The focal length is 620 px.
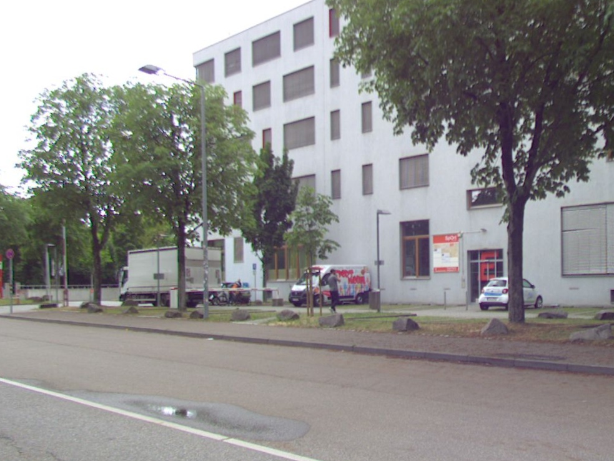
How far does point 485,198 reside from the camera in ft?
122

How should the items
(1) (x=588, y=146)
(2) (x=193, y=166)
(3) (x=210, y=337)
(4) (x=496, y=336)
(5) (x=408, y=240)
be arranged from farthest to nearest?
(5) (x=408, y=240), (2) (x=193, y=166), (3) (x=210, y=337), (1) (x=588, y=146), (4) (x=496, y=336)

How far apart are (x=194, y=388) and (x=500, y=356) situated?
17.2ft

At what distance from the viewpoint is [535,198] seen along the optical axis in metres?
15.4

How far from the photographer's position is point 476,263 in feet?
111

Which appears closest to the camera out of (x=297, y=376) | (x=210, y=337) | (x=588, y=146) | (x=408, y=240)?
(x=297, y=376)

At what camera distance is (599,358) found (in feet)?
32.7

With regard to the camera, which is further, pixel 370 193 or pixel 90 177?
pixel 370 193

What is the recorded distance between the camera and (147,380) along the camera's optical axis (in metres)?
10.4

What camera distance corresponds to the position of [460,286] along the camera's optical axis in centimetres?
3435

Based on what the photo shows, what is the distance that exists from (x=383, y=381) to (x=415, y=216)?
93.1 ft

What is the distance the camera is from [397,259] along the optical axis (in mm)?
37926

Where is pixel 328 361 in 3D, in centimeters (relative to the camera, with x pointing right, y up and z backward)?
(42, -244, -1183)

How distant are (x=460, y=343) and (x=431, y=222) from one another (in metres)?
23.5

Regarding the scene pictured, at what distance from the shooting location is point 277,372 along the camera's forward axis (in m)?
10.9

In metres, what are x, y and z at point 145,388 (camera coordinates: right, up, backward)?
(-2.38, -2.32, -9.66)

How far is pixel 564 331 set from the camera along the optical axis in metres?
13.4

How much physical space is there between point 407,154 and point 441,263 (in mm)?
6899

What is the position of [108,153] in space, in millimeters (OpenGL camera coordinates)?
(-9670, 3635, -33322)

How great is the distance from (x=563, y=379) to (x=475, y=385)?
4.51ft

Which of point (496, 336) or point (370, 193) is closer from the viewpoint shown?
point (496, 336)

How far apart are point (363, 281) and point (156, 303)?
504 inches

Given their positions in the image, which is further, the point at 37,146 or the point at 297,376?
the point at 37,146
